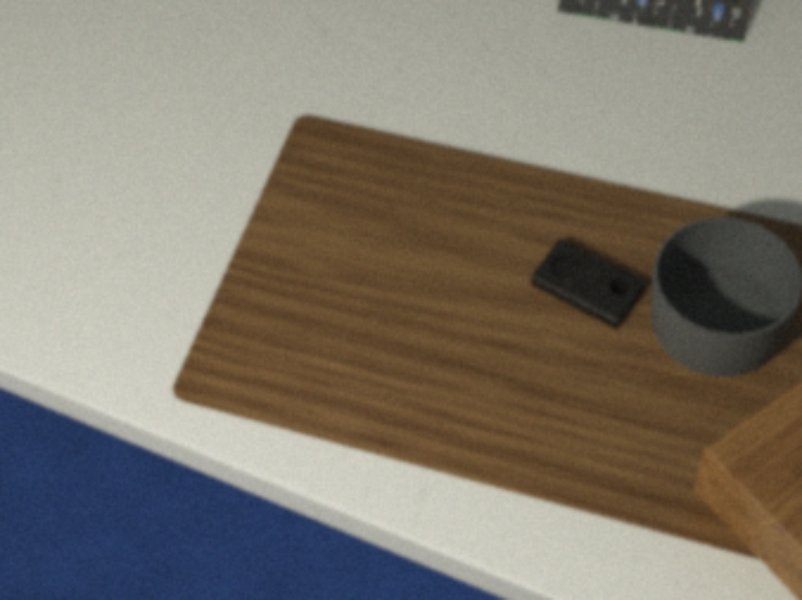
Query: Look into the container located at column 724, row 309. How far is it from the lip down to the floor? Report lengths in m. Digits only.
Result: 0.045
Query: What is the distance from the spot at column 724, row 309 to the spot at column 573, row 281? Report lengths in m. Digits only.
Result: 0.091
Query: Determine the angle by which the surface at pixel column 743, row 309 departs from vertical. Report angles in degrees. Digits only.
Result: 90
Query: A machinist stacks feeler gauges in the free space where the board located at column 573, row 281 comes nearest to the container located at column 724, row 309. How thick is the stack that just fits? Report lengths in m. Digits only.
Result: 0.007
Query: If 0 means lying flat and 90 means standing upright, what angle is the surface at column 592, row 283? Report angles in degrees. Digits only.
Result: 1
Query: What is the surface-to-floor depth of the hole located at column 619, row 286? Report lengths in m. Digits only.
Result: 0.009
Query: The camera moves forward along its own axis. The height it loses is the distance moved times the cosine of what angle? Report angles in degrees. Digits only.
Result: 34
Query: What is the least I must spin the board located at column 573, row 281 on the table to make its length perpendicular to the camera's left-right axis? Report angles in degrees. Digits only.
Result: 53
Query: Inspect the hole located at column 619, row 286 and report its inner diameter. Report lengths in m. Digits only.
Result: 0.012
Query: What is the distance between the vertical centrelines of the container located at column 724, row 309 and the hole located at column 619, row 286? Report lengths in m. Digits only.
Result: 0.060
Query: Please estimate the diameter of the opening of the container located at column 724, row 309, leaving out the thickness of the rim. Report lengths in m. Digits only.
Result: 0.080
